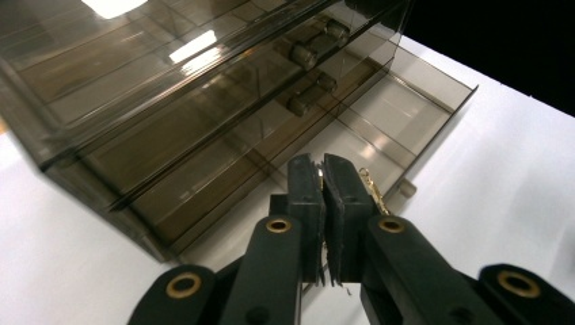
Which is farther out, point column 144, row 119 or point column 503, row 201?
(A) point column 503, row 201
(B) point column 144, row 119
(A) point column 503, row 201
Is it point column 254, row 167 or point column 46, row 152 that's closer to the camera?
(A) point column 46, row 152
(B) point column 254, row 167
(A) point column 46, row 152
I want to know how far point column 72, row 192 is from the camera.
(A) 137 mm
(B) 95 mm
(B) 95 mm
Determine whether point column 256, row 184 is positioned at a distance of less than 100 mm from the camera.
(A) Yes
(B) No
(B) No
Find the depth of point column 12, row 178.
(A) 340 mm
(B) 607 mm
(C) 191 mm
(C) 191 mm
